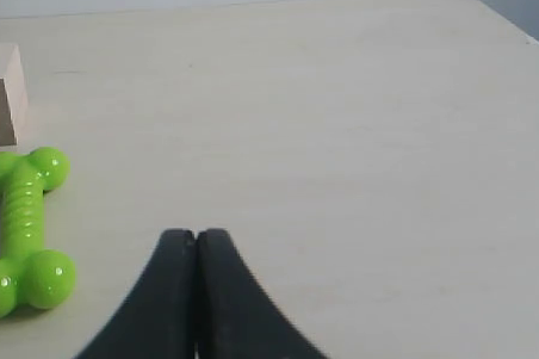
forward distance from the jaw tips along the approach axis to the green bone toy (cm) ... 16.0
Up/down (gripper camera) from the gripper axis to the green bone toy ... down
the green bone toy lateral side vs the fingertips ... left
